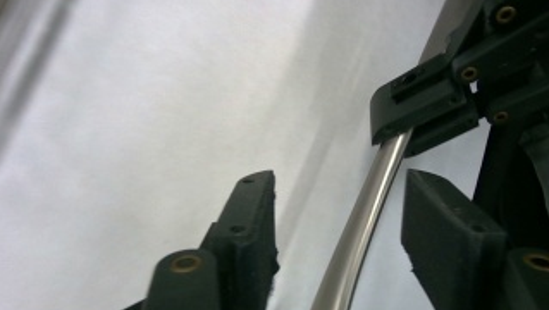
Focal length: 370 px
What is the distance between the camera and the point at column 18, row 193?
[1] 18.6 inches
[2] 7.1 inches
[3] 11.5 inches
2
What is the distance between the camera and the point at column 18, row 162?
[1] 7.2 inches
[2] 10.6 inches
1
What is the distance between the camera and the point at column 234, row 305?
[1] 1.4 inches
[2] 0.7 inches
[3] 0.3 inches
[4] 2.9 inches
4
What is the distance between the camera and the point at column 190, row 283?
[1] 2.5 inches
[2] 0.8 inches
[3] 1.5 inches
1
What is the distance between the camera and the point at column 338, row 0?
[1] 4.2 inches
[2] 2.1 inches
[3] 1.0 inches
[4] 8.3 inches
4
What is the distance between the camera and the point at column 295, row 248?
[1] 4.3 inches
[2] 7.2 inches
2
Work out how far the point at column 265, row 104 is from the camera's viewpoint.
[1] 28.8 inches
[2] 14.9 inches
[3] 7.8 inches
[4] 55.4 inches
3
The point at column 18, row 193 is how far from the point at column 338, row 0?
[1] 23.2 inches
[2] 13.1 inches
[3] 7.4 inches
3
